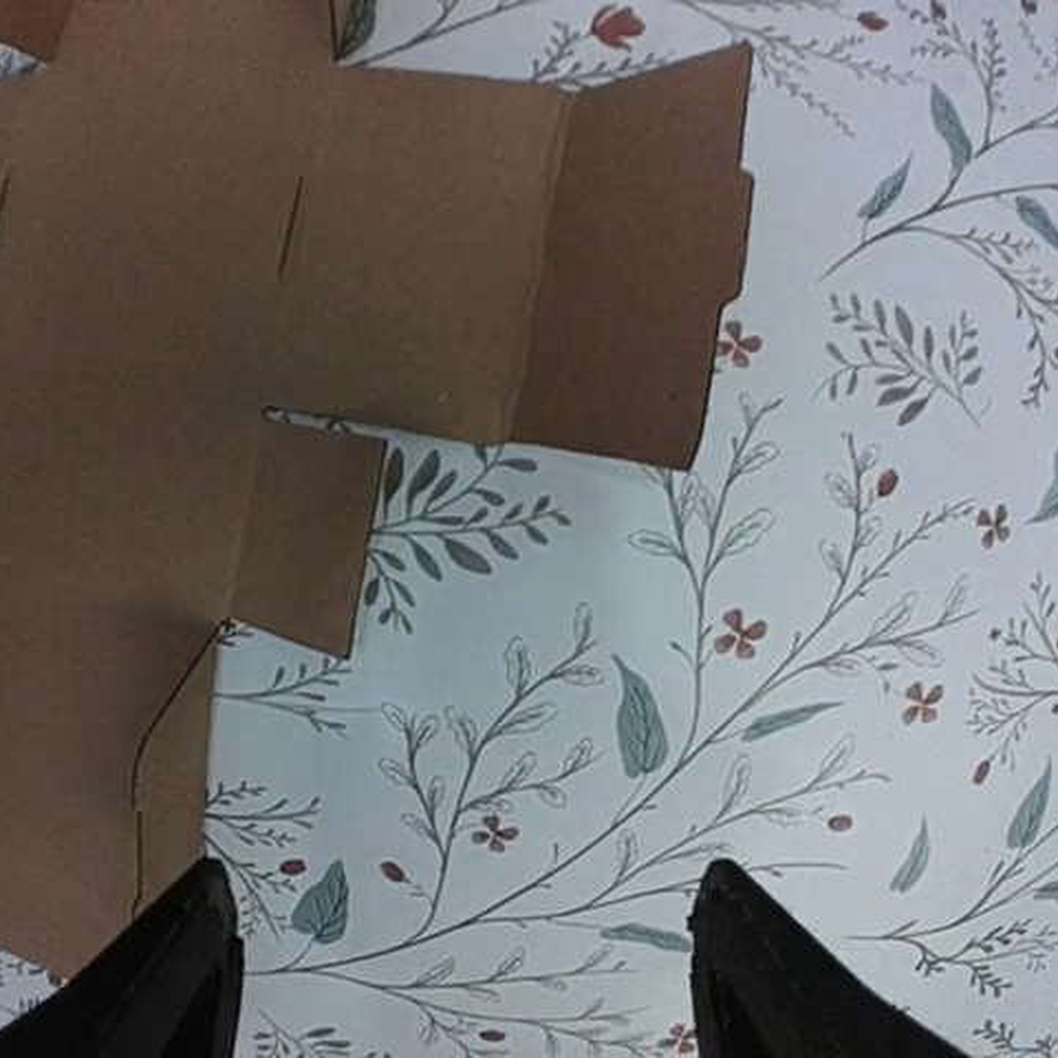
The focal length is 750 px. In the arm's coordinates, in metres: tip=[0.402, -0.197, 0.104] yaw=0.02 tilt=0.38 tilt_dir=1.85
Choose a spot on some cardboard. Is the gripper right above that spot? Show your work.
Cardboard: at (188, 230)
Spot straight below the gripper: (505, 691)
Error right in the picture ≈ -0.089 m
Error up in the picture ≈ 0.127 m
Picture right, in the arm's axes = (cos(yaw), sin(yaw)) = (cos(0.02), sin(0.02)) = (1.000, 0.020)
Picture up, in the arm's axes = (-sin(yaw), cos(yaw)) = (-0.020, 1.000)
Move = error right × picture right + error up × picture up = -0.089 × (1.000, 0.020) + 0.127 × (-0.020, 1.000) = (-0.092, 0.125) m
Goal = tip + move = (0.402, -0.197) + (-0.092, 0.125) = (0.310, -0.072) m
Distance to move = √((-0.092)² + 0.125²) = 0.155 m
Lined up (within 0.02 m)? 0.155 ≥ 0.02, so no
